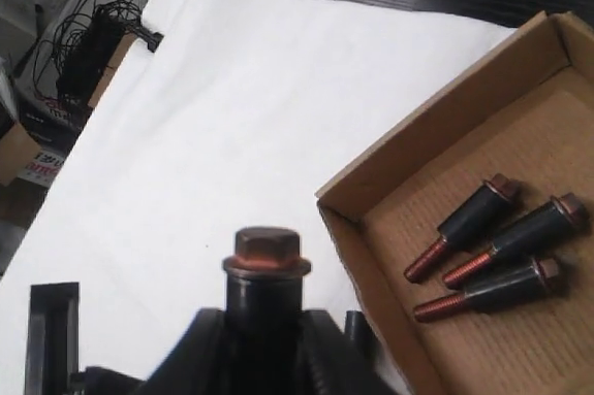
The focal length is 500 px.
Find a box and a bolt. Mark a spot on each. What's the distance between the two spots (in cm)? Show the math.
Box: pixel (492, 375), depth ~ 25.8 cm
Bolt: pixel (494, 199), depth ~ 27.2 cm
Difference across the image ~ 9.0 cm
Depth difference = 27.2 - 25.8 = 1.4 cm
Distance = sqrt(difference across the image**2 + depth difference**2) = sqrt(9.0**2 + 1.4**2) = 9.1 cm
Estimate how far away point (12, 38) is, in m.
2.97
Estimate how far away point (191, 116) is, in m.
0.50
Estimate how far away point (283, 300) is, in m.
0.11
